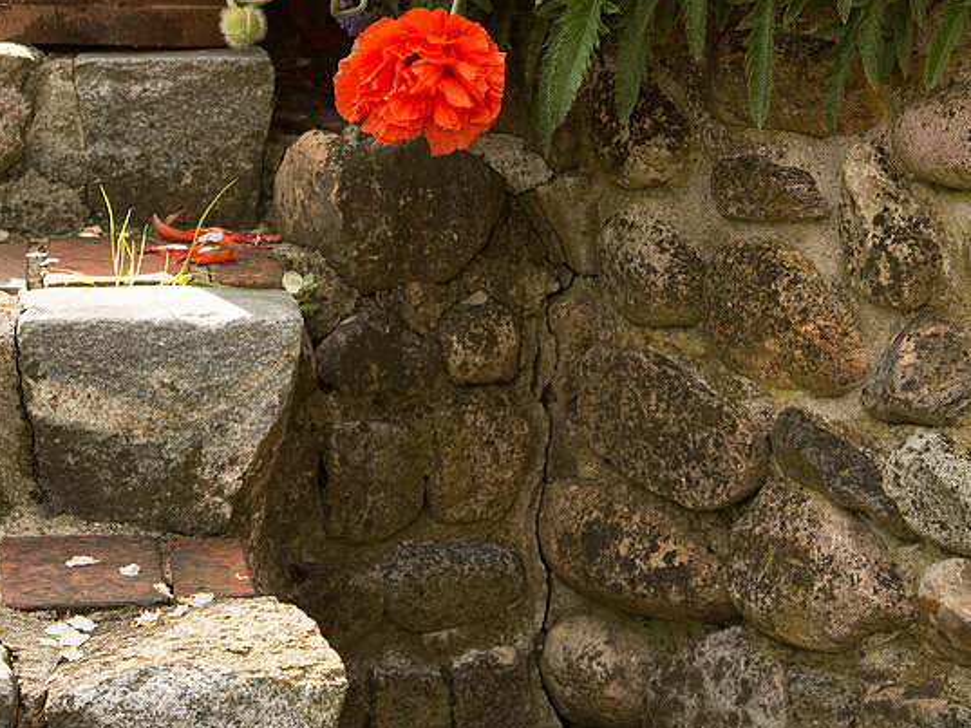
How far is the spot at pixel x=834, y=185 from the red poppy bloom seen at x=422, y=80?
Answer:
0.30 metres.
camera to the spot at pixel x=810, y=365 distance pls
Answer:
1.61 metres.
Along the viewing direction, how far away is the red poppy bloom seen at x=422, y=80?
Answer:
1.57 metres.
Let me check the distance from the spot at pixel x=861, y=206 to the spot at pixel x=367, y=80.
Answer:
0.34 metres.
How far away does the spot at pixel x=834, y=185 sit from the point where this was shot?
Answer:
1.61 metres.
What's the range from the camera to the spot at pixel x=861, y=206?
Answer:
1.58 metres.
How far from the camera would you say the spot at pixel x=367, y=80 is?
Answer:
1.59 metres.
